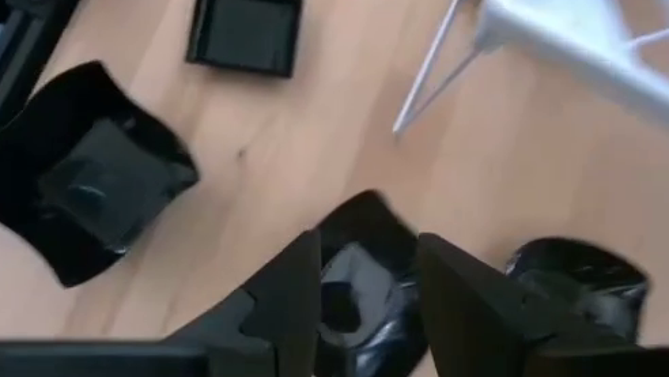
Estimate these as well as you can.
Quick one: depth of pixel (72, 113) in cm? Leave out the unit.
23.2

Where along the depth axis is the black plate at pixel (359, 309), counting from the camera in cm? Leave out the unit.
23.3

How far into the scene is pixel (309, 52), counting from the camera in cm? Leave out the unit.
27.2

